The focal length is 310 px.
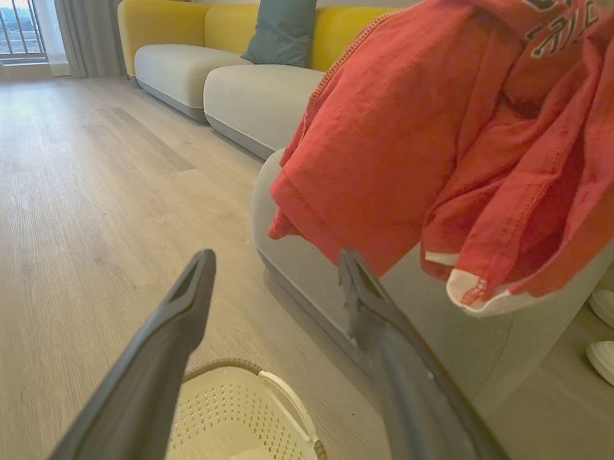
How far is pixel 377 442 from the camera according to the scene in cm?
52.6

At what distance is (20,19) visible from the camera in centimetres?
232.8

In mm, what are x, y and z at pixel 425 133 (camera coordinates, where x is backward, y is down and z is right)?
(-188, -57, 70)

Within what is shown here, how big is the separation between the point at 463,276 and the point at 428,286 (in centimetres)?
26.6

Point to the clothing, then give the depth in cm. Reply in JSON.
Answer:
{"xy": [403, 140], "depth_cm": 18.9}

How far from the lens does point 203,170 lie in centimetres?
130.0

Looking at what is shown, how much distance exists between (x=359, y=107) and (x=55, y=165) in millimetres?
1482

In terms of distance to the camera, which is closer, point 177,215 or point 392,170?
point 392,170

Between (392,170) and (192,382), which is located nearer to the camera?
(392,170)

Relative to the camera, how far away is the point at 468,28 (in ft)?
0.547

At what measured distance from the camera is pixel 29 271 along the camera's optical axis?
28.49 inches

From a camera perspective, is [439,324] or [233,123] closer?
[439,324]

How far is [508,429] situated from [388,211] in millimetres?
598

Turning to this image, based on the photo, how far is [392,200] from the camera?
206 mm

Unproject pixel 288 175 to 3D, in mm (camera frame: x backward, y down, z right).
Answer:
(-202, -36, -13)

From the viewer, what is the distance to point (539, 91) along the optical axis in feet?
0.546

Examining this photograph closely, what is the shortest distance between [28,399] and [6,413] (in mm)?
34

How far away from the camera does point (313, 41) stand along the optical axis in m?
1.664
